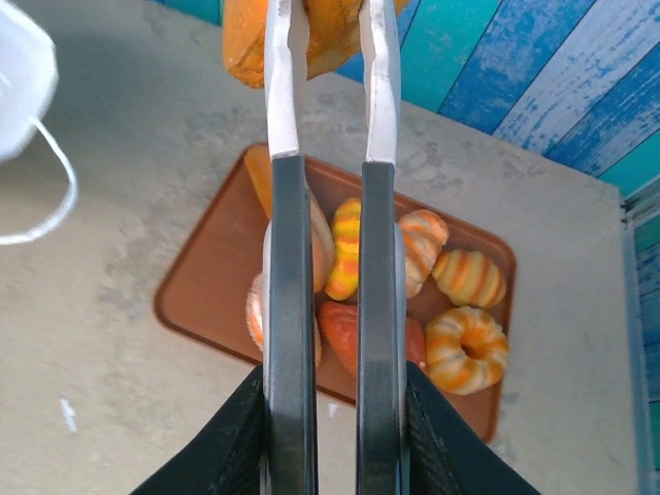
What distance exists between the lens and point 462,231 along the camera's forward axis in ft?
1.75

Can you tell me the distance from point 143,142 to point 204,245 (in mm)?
166

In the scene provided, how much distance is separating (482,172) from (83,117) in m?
0.55

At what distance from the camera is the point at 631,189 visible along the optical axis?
65.2 cm

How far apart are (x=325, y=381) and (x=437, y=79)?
46.6 centimetres

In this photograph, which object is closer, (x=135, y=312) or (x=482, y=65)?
(x=135, y=312)

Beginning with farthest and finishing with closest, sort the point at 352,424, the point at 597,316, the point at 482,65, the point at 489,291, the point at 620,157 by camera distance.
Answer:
the point at 620,157 > the point at 482,65 > the point at 597,316 > the point at 489,291 > the point at 352,424

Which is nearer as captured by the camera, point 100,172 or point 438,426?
point 438,426

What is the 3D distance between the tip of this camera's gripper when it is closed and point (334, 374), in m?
0.34

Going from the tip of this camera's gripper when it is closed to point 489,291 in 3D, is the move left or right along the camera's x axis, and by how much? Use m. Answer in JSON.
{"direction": "right", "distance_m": 0.177}

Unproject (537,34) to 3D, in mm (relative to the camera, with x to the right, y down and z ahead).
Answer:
(267, -271, 514)

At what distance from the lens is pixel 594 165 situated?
2.098ft

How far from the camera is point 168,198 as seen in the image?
475 mm

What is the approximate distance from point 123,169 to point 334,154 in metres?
0.27

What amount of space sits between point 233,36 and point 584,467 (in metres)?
0.52

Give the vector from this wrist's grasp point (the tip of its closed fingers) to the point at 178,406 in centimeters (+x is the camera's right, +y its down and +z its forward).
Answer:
(-14.4, 12.0, 28.3)

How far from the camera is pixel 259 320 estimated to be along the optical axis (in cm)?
38.7

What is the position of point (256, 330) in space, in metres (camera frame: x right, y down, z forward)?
(-0.070, 0.081, 0.384)

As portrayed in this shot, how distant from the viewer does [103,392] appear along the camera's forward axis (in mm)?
371

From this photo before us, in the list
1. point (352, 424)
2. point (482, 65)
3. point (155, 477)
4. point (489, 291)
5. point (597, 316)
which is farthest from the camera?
point (482, 65)

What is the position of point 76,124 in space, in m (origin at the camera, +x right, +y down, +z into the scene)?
(-0.314, -0.150, 0.496)

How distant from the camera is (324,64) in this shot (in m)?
0.15

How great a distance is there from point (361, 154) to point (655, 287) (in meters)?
0.47

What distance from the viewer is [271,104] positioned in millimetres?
94

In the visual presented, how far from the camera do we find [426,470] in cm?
6.8

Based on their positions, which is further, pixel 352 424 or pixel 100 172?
pixel 100 172

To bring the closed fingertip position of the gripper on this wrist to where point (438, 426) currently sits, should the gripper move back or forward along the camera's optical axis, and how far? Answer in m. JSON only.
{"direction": "back", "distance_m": 0.032}
